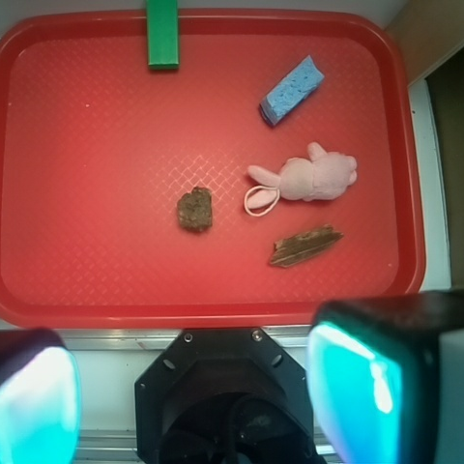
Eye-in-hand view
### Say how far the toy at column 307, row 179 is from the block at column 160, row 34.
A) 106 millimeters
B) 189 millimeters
B) 189 millimeters

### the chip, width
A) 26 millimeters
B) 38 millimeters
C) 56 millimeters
A) 26 millimeters

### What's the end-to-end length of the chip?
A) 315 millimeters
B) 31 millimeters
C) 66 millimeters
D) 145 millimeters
C) 66 millimeters

